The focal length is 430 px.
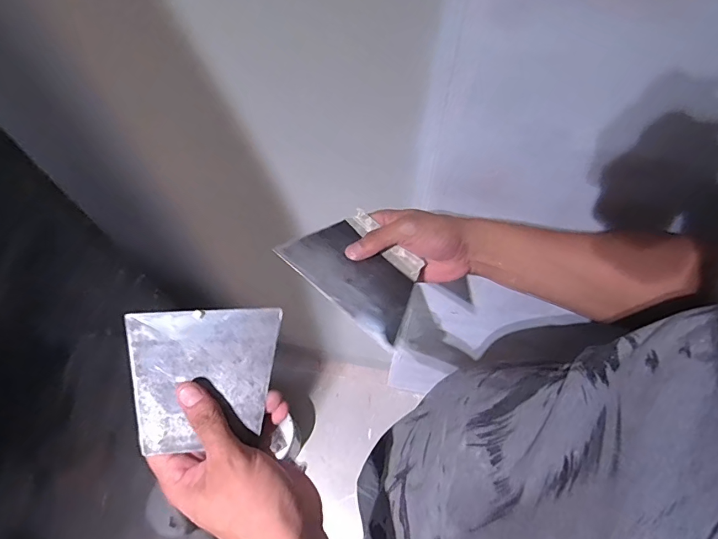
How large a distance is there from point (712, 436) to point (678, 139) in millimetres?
302

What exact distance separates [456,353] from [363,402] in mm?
531

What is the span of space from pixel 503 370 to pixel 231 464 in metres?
0.245

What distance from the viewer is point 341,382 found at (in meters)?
1.466

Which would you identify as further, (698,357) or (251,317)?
(251,317)

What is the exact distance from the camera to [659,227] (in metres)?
0.504

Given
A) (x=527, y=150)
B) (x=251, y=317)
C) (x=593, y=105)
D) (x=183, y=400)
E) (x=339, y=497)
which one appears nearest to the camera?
(x=183, y=400)

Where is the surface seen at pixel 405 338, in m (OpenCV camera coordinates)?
(0.113, 0.167, 1.036)

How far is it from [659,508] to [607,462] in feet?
0.126

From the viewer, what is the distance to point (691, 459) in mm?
197

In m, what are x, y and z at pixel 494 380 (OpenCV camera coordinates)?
(0.121, 0.099, 0.384)

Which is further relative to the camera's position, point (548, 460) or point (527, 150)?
point (527, 150)

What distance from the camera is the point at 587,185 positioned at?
0.463 m

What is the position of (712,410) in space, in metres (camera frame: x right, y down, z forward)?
(0.171, 0.068, 0.208)

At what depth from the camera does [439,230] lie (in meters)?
0.426

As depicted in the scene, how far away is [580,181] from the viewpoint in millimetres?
461

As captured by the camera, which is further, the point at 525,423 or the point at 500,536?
the point at 525,423

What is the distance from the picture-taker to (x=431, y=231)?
1.368 ft

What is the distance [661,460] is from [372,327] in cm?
23.8

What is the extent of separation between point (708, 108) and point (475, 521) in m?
0.375

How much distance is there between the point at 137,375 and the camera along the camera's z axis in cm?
30.9

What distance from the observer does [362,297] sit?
16.14 inches

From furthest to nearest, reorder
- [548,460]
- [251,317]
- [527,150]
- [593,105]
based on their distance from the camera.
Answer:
[527,150], [593,105], [251,317], [548,460]
